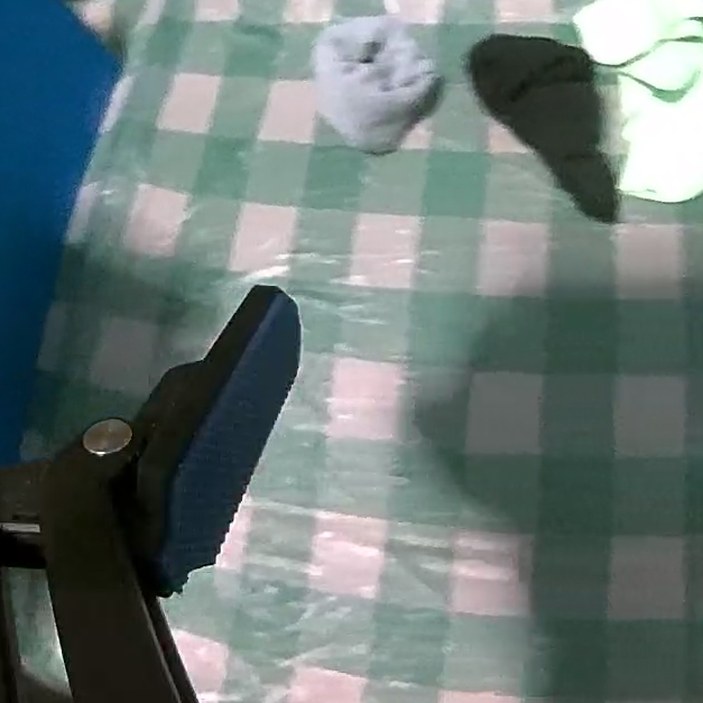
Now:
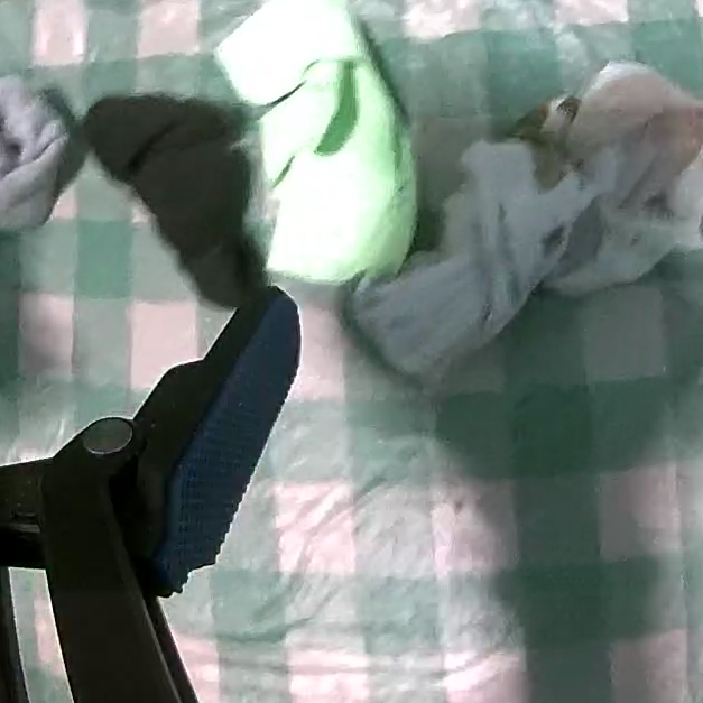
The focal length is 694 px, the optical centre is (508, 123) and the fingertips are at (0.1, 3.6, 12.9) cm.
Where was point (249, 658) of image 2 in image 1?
[571, 542]
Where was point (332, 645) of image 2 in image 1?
[654, 525]
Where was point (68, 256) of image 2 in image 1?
[416, 180]
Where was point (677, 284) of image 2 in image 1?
out of view
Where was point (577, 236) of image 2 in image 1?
out of view
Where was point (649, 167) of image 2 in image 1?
out of view
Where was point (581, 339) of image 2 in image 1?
out of view
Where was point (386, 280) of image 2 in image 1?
out of view
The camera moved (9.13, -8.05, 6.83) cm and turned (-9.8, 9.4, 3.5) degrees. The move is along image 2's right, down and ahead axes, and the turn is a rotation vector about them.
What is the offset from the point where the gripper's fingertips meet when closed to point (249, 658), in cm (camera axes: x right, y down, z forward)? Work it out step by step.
Match in image 1: (571, 542)
Lens distortion: too large to triangulate
Depth by eye ~ 19.3 cm
Right of the camera ~ -9.9 cm
Down from the camera ~ 20.6 cm
Offset = (right, down, depth) - fingertips = (-9.9, 20.6, 19.3) - (0.1, 3.6, 12.9) = (-10.0, 17.0, 6.4) cm
Between the fingers? no
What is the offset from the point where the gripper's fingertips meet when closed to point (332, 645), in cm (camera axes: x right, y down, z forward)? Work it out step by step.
Match in image 1: (654, 525)
Lens distortion: too large to triangulate
Depth by eye ~ 19.9 cm
Right of the camera ~ -6.6 cm
Down from the camera ~ 19.5 cm
Offset = (right, down, depth) - fingertips = (-6.6, 19.5, 19.9) - (0.1, 3.6, 12.9) = (-6.7, 15.9, 7.0) cm
Between the fingers? no
